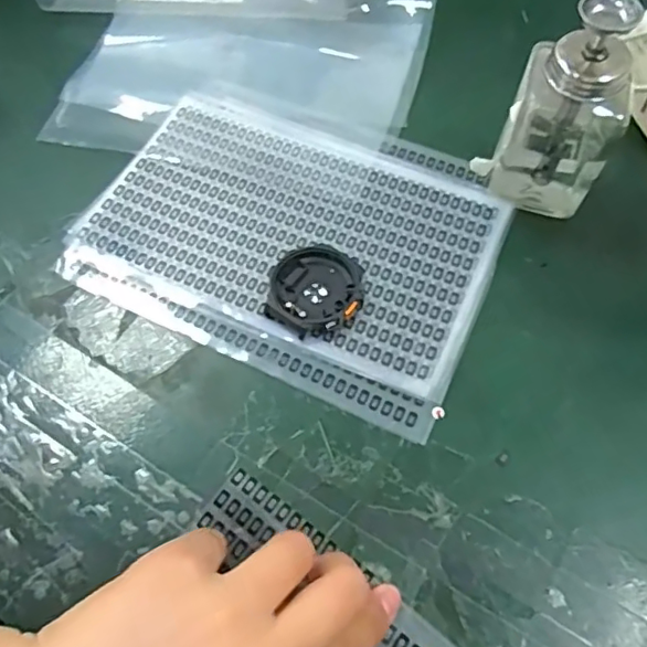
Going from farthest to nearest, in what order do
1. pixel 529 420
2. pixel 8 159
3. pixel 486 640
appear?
pixel 8 159 > pixel 529 420 > pixel 486 640

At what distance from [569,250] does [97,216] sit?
10.95 inches

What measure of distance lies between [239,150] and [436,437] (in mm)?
214

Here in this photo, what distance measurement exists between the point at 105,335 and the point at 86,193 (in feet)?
0.321

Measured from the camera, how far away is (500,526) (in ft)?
0.952

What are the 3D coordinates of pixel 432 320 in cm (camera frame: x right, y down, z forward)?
(5.8, -0.3, 32.8)

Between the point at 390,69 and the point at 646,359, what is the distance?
24.8 cm

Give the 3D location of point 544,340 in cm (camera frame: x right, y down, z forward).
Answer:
(11.9, 0.7, 33.2)

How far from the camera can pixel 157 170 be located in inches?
14.83

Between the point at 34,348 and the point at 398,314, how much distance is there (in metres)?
0.198

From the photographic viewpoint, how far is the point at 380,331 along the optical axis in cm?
32.6

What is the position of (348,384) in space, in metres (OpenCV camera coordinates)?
(0.012, 0.030, 0.319)

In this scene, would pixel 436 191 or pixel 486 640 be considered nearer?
pixel 486 640

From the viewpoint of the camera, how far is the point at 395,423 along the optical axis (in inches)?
12.24

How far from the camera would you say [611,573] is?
28.0 cm

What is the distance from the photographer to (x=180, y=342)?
0.333 meters

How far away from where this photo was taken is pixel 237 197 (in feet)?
1.209

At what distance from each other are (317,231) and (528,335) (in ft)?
0.431

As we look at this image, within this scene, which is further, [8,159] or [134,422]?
[8,159]

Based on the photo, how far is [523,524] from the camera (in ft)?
0.952

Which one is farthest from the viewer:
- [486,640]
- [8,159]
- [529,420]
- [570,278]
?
[8,159]

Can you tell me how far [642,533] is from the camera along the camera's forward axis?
288 millimetres
